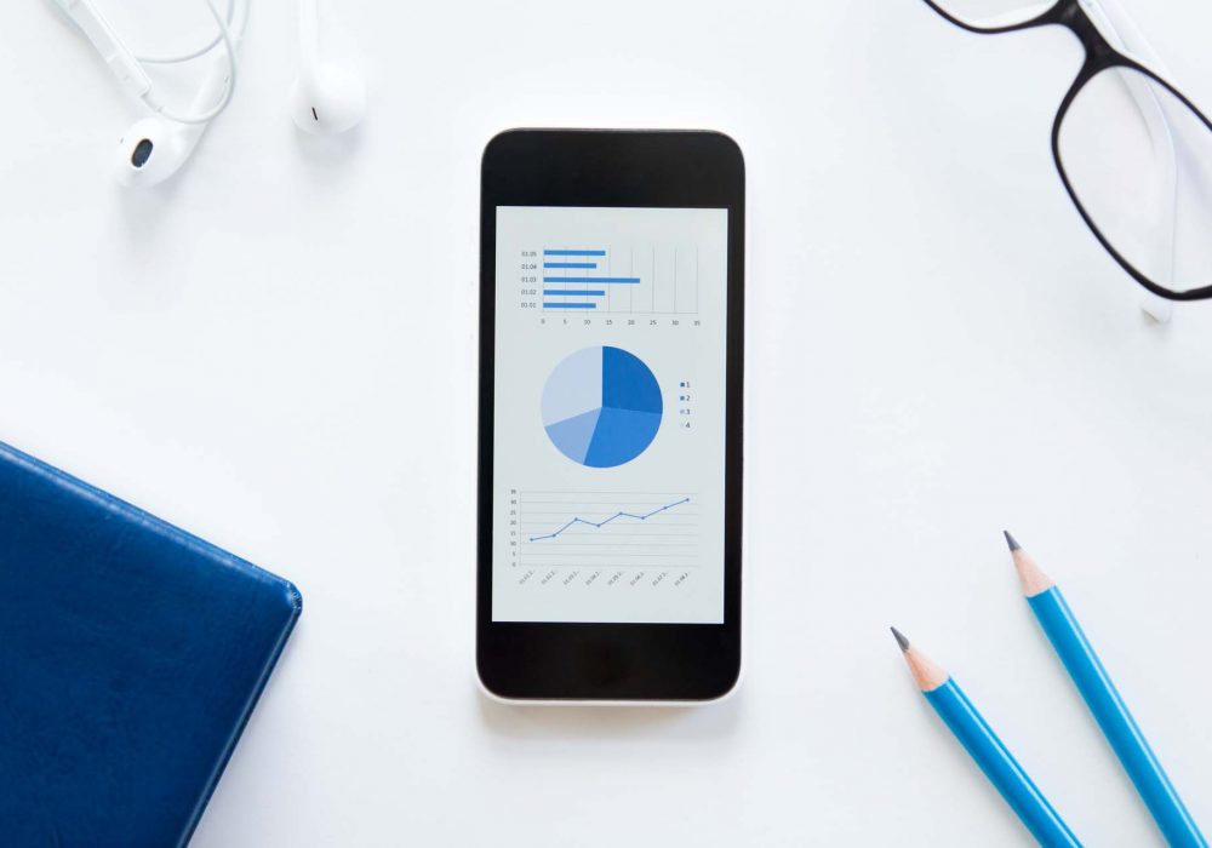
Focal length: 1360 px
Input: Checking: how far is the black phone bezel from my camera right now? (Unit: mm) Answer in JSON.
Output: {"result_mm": 295}
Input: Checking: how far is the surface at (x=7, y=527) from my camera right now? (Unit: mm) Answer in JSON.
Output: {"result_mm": 283}
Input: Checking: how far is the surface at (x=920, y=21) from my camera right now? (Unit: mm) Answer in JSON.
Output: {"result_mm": 306}
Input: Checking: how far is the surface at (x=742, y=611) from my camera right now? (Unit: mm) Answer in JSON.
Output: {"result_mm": 298}
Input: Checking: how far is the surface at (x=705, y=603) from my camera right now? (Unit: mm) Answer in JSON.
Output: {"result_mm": 296}
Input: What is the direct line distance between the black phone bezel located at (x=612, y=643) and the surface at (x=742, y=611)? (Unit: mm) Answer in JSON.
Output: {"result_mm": 29}
